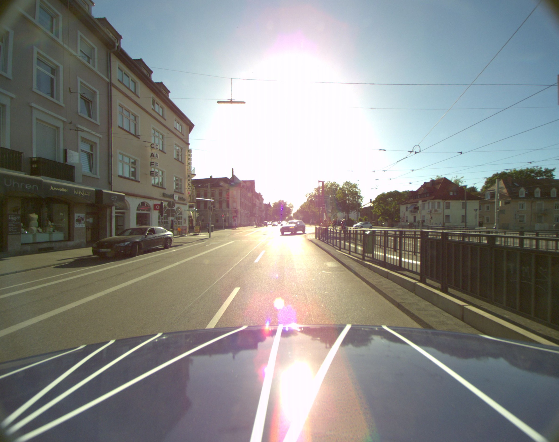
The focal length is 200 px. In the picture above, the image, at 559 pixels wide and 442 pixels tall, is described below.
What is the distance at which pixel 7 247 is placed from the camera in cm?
939

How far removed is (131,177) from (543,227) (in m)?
69.2

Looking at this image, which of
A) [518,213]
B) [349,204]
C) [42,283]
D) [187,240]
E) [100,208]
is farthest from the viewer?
[349,204]

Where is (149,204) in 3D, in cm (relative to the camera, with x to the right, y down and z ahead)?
(-1221, -150, 1914)

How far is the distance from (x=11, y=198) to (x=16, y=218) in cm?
95

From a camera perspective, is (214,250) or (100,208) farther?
(100,208)

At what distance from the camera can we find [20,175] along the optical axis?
9.37 m

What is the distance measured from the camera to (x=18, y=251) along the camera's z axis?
974 centimetres

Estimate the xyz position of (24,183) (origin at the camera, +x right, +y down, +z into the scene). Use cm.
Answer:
(-1100, -159, 883)

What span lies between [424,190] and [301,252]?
59.4 m

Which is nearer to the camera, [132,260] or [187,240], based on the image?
[132,260]

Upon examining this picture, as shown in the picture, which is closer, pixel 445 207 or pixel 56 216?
pixel 56 216

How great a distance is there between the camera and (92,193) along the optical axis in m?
12.1

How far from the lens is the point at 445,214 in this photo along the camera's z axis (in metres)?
50.1

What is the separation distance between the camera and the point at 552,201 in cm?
4924

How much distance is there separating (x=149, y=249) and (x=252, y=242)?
7195 mm

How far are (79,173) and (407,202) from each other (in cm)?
6953

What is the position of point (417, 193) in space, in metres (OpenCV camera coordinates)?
(40.75, -8.15, 59.08)

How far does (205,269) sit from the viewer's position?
7.30 m

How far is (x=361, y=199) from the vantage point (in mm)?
77628

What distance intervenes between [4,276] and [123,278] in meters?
4.31

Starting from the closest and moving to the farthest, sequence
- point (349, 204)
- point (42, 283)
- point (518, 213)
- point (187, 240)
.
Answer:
point (42, 283) < point (187, 240) < point (518, 213) < point (349, 204)

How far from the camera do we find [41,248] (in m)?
10.6
